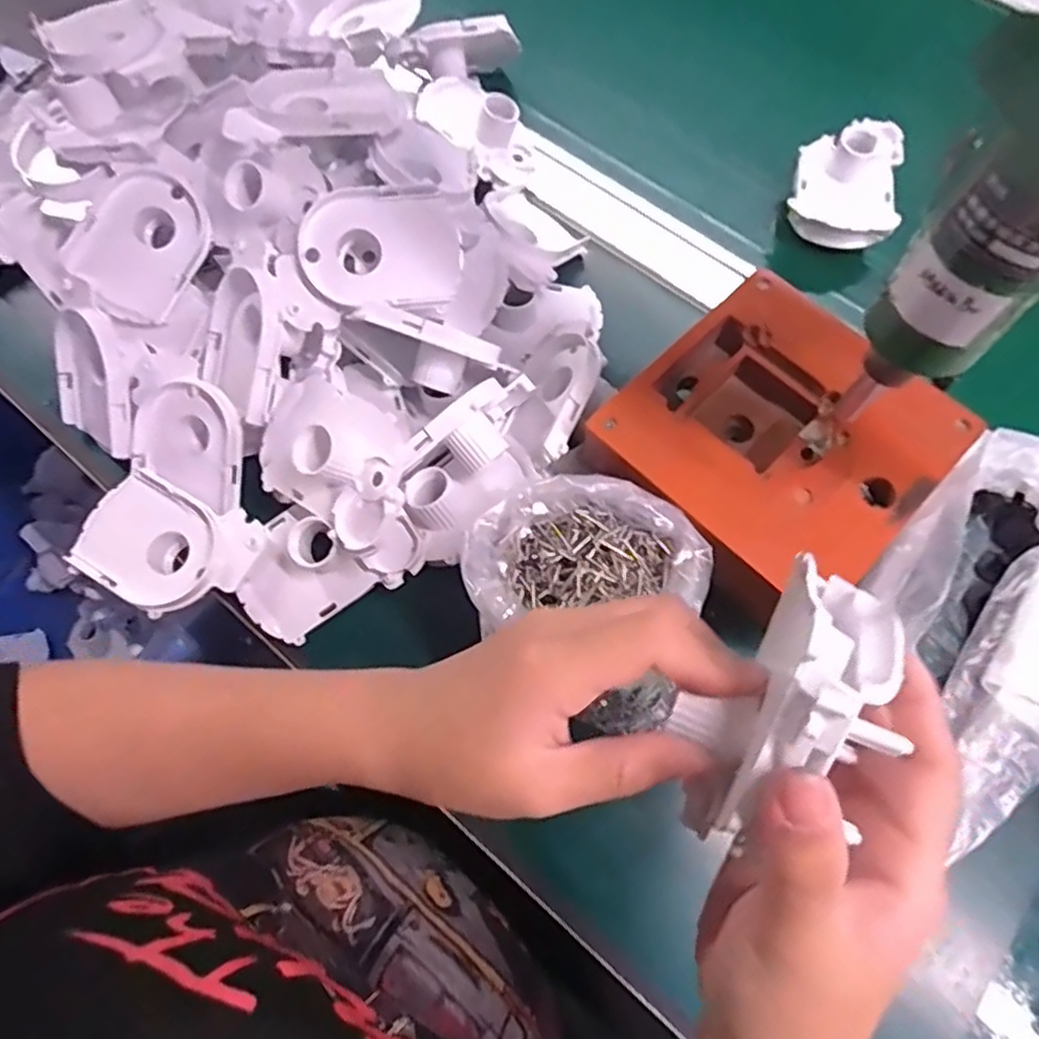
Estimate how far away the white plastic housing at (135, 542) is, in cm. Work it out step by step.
Edge pixels: (93, 509), (211, 587)
Physical span ≈ 7.9 cm
Span in pixels = √((211 − 93)² + (587 − 509)²) = 141 px
Focal length ≈ 690 px
Distance from the camera = focal length × physical span ÷ span in pixels = 690 × 7.9 ÷ 141 = 38.7 cm
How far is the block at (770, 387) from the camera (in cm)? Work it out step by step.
Edge pixels: (665, 349), (884, 551)
Physical span ≈ 16.3 cm
Span in pixels = √((884 − 665)² + (551 − 349)²) = 298 px
Distance from the camera = focal length × physical span ÷ span in pixels = 690 × 16.3 ÷ 298 = 37.7 cm
